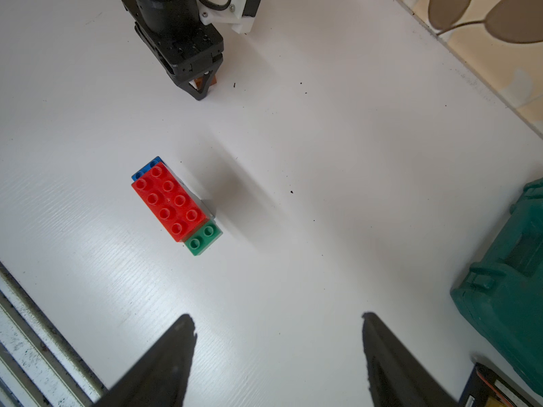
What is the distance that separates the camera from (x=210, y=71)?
294 mm

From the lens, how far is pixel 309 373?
298 mm

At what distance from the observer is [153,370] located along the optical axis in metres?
0.070

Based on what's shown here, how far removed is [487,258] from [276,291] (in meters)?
0.292

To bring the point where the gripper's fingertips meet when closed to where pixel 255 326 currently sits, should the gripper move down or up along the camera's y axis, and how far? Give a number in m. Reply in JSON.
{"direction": "down", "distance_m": 0.100}

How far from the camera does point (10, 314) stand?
0.278m

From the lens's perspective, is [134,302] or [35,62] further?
[35,62]

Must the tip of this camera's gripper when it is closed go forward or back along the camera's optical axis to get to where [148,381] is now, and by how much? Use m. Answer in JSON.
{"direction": "back", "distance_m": 0.027}

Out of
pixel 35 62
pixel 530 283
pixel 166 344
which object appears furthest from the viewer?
pixel 35 62

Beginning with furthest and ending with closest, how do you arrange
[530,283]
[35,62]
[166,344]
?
[35,62] > [530,283] > [166,344]

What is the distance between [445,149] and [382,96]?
5.22 inches

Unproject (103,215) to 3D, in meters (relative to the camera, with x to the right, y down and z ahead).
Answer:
(-0.222, 0.015, 0.304)

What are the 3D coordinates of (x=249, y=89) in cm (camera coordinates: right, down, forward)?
(-3.3, -16.7, 35.6)

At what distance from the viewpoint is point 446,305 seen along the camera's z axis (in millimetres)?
329

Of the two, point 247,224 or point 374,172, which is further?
point 374,172

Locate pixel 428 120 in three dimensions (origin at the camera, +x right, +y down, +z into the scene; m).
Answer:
(0.266, -0.131, 0.382)

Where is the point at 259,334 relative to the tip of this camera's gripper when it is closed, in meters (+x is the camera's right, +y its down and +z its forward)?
(-0.017, 0.109, 0.204)

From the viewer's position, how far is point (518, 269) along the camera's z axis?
1.010 ft

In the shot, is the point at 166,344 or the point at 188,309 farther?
the point at 188,309

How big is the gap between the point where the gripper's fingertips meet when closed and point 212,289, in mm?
228

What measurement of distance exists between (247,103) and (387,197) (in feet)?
0.832

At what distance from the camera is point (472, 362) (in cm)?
31.9

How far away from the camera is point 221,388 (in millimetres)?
285

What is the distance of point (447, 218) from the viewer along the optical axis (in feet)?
1.161

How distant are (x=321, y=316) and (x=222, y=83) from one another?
0.351 meters

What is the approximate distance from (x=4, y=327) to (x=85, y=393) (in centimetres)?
11.9

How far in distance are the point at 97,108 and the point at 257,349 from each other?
38.1 centimetres
